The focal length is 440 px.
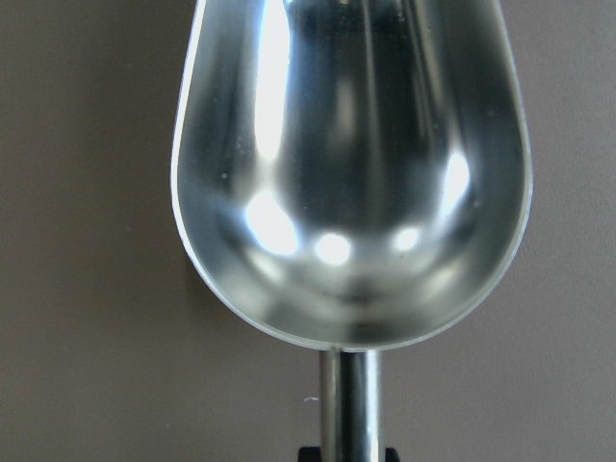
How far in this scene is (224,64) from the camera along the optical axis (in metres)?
0.142

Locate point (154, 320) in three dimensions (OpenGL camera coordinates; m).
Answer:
(-0.061, -0.036, -0.176)

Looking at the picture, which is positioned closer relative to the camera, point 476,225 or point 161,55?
point 476,225

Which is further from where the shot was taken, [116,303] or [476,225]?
[116,303]

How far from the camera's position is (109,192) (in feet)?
0.557

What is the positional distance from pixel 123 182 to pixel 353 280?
0.097 meters

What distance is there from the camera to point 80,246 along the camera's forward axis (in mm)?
173

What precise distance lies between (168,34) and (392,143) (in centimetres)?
9.1

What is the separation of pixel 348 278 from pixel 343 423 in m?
0.041

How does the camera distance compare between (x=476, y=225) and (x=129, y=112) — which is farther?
(x=129, y=112)

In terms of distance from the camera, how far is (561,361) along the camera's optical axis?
0.574ft

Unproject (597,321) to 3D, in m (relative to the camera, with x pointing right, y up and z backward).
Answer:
(0.112, -0.036, -0.172)

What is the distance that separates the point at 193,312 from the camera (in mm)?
176

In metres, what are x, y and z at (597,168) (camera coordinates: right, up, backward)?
(0.107, 0.023, -0.165)

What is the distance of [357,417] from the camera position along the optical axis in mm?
113

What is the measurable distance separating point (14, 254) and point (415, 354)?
16.2 cm

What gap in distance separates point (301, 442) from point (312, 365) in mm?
34

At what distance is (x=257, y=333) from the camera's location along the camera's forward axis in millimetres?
176

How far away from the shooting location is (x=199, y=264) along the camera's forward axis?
0.139m

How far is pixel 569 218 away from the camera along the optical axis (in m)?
0.167

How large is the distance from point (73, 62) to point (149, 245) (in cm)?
7.3
